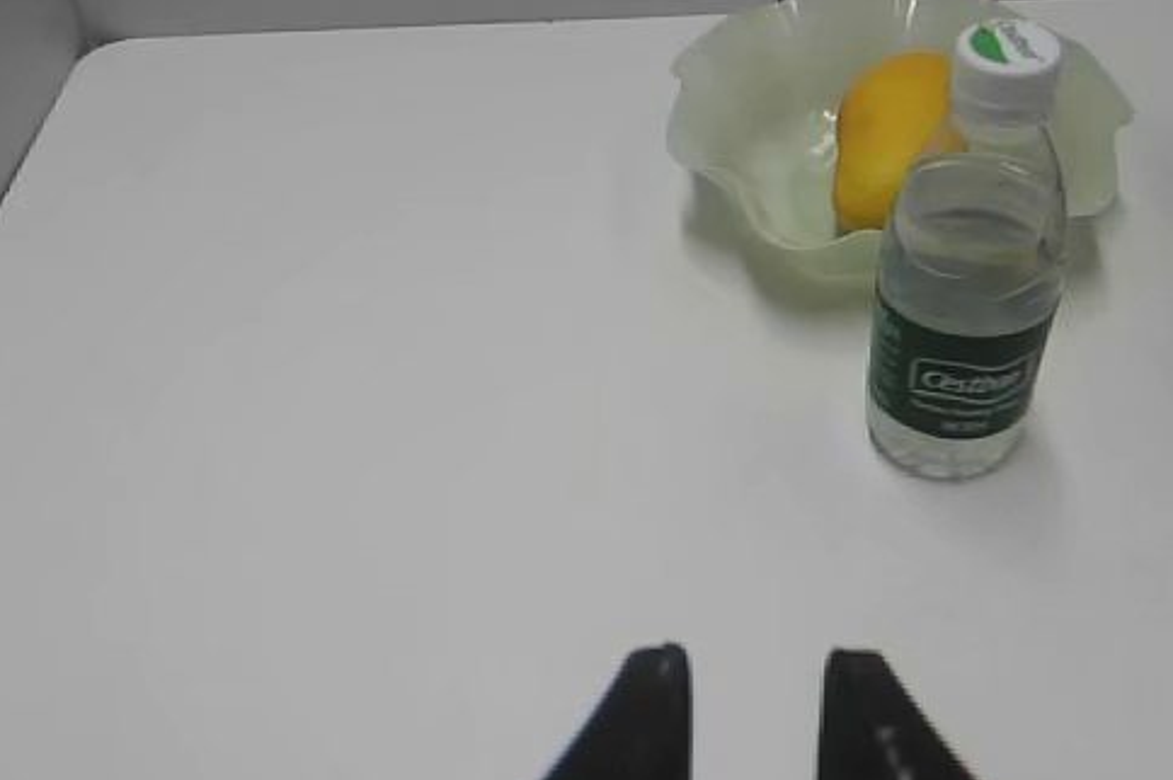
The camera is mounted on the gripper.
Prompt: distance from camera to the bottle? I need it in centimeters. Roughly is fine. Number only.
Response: 38

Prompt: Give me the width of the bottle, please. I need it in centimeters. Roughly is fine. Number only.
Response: 6

